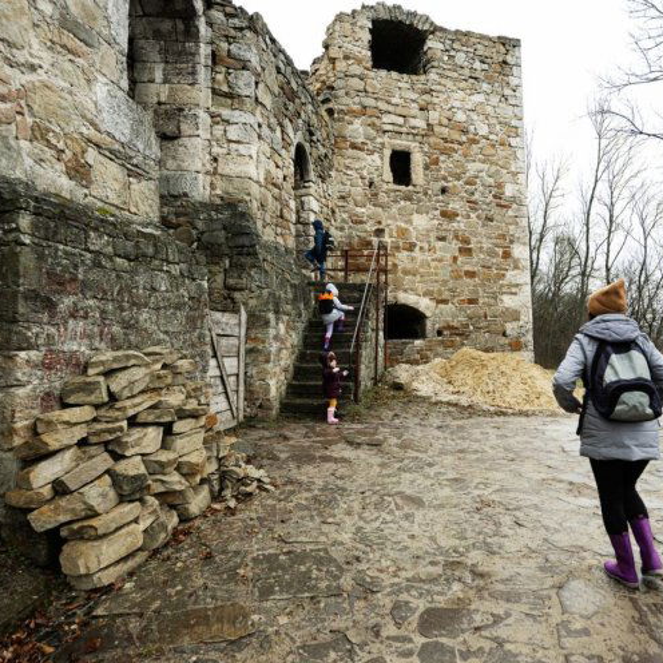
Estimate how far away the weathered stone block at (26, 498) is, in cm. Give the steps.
Edge pixels: (4, 500), (54, 494)
True size ≈ 25.5 cm
Size in the image = √((54 - 4)² + (500 - 494)²) = 50 px
Focal length ≈ 470 px
Depth = focal length · true size / size in the image = 470 · 25.5 / 50 = 239.7 cm
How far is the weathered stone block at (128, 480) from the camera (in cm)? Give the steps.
Edge pixels: (122, 458), (137, 498)
True size ≈ 24.9 cm
Size in the image = √((137 - 122)² + (498 - 458)²) = 43 px
Depth = focal length · true size / size in the image = 470 · 24.9 / 43 = 272.2 cm
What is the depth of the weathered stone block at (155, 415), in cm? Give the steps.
Edge pixels: (134, 417), (176, 417)
True size ≈ 28.1 cm
Size in the image = 176 - 134 = 42 px
Depth = focal length · true size / size in the image = 470 · 28.1 / 42 = 314.5 cm
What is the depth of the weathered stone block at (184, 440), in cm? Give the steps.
Edge pixels: (163, 444), (205, 436)
True size ≈ 30.2 cm
Size in the image = √((205 - 163)² + (444 - 436)²) = 43 px
Depth = focal length · true size / size in the image = 470 · 30.2 / 43 = 330.1 cm
